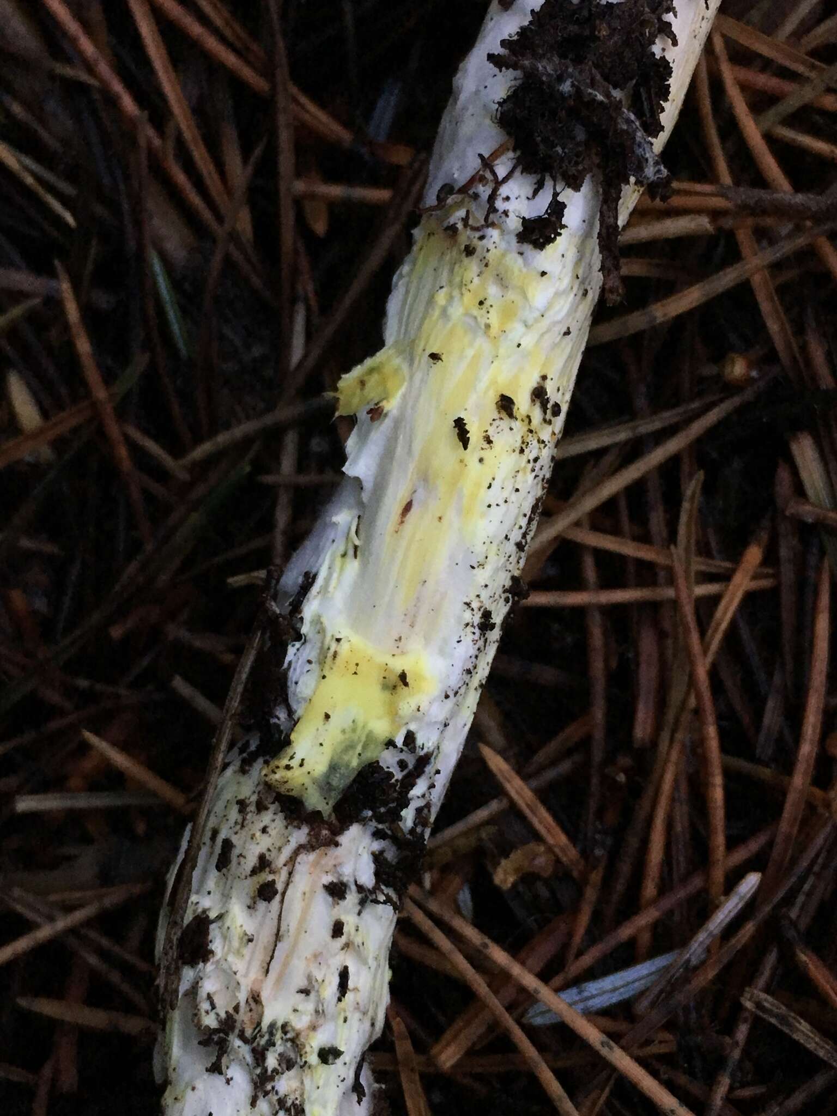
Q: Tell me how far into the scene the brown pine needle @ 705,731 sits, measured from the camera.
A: 8.8 cm
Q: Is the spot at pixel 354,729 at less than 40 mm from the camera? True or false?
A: False
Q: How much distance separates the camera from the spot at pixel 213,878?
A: 7.6 cm
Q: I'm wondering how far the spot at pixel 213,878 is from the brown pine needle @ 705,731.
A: 3.9 cm
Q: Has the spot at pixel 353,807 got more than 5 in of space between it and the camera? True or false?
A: False
